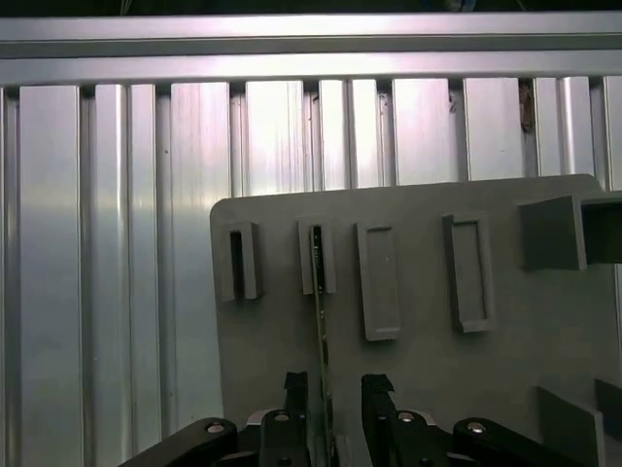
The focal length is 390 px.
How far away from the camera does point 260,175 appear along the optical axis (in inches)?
8.06

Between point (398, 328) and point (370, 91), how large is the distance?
0.125 metres

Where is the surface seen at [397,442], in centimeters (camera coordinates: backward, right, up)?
(-9.8, 2.3, -5.2)

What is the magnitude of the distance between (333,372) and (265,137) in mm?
127

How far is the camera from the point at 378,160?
20.7cm

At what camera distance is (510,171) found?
0.682 feet

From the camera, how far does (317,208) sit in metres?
0.196

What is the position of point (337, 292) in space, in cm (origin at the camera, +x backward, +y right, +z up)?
(-19.4, 1.4, -2.7)

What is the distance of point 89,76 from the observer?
20.3cm

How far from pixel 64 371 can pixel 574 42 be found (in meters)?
0.327

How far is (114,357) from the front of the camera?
0.654 feet

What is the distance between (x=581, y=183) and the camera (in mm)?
205

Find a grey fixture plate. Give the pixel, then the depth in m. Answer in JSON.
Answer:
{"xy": [263, 351], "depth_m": 0.193}

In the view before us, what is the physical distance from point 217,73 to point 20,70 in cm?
10.3

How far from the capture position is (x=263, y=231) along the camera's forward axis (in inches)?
7.66
